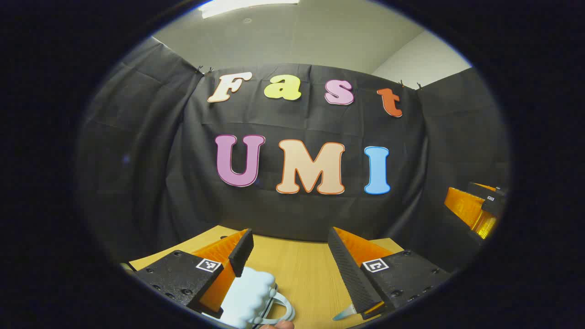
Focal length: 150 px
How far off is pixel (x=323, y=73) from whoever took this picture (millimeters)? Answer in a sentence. The depth of pixel (x=323, y=73) is 683 millimeters.
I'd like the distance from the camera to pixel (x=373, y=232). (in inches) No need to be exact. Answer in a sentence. Pixel (x=373, y=232) sits 26 inches from the camera.
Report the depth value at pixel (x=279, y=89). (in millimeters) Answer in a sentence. The camera sees pixel (x=279, y=89) at a depth of 672 millimeters.
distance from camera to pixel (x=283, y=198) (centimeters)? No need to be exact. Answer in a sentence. Seen from the camera, pixel (x=283, y=198) lies at a depth of 70 centimeters.
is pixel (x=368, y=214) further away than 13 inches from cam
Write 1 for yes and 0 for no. 1
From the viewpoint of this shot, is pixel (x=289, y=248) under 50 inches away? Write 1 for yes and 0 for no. 1
